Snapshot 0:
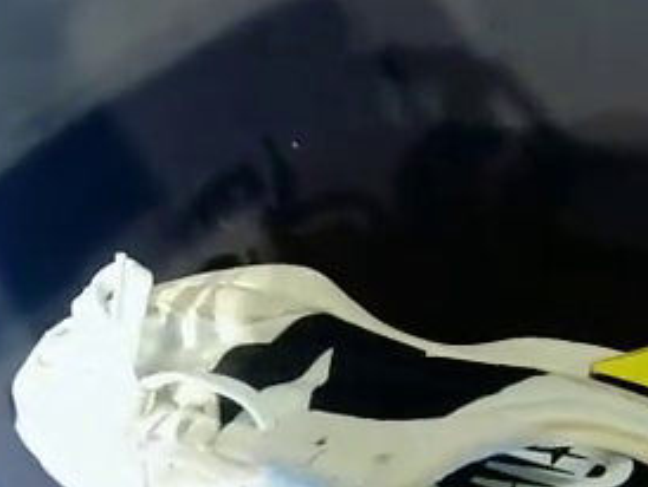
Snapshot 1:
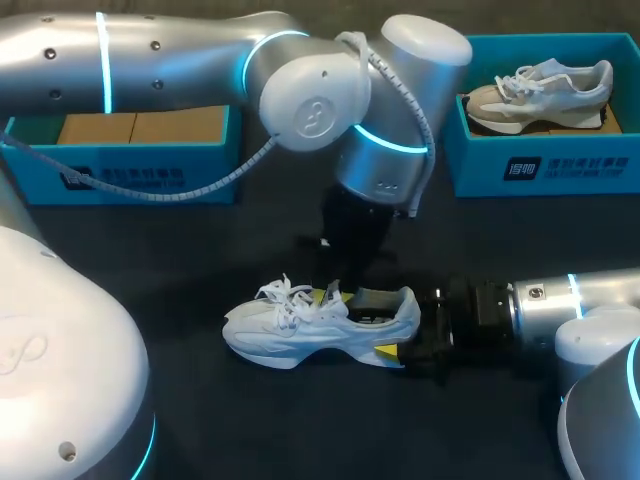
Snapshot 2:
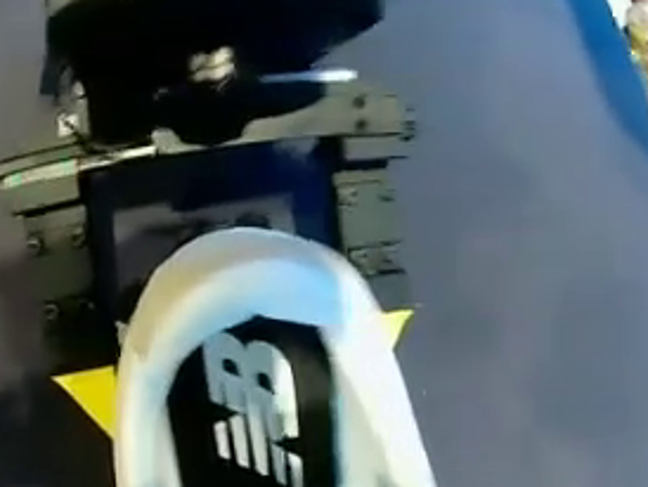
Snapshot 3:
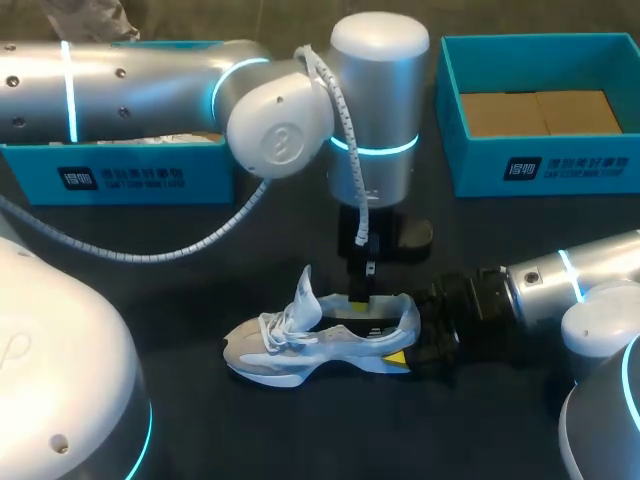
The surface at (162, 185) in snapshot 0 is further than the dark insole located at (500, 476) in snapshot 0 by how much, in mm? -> 73 millimetres
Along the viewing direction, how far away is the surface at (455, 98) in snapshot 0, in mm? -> 191 millimetres
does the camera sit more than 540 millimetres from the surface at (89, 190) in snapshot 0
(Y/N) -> N
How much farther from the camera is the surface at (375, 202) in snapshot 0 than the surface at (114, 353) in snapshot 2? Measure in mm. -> 61 millimetres
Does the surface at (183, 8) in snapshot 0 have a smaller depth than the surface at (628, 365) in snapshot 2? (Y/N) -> Y
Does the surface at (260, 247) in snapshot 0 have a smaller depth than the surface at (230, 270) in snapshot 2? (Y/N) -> N
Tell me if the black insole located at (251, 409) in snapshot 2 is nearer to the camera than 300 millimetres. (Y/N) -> Y
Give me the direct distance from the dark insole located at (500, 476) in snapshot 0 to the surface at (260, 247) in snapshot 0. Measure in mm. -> 130 millimetres
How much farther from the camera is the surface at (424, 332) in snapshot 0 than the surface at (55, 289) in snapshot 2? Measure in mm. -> 59 millimetres
